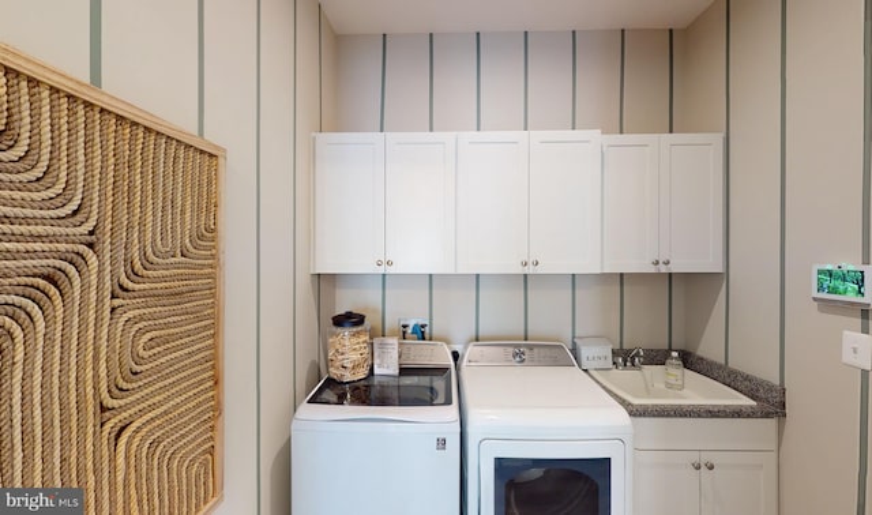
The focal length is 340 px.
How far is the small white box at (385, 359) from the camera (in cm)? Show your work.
Opposite edges: (386, 336), (386, 376)
Actual span ~ 19.7 cm
Apparent span = 376 - 336 = 40 px
Depth = focal length * actual span / apparent span = 340 * 19.7 / 40 = 167.4 cm
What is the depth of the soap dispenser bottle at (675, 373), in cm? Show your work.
Opposite edges: (674, 350), (674, 390)
Actual span ~ 21.1 cm
Apparent span = 390 - 350 = 40 px
Depth = focal length * actual span / apparent span = 340 * 21.1 / 40 = 179.4 cm
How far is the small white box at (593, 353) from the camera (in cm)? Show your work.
Opposite edges: (574, 353), (612, 353)
Actual span ~ 21.2 cm
Apparent span = 612 - 574 = 38 px
Depth = focal length * actual span / apparent span = 340 * 21.2 / 38 = 189.7 cm
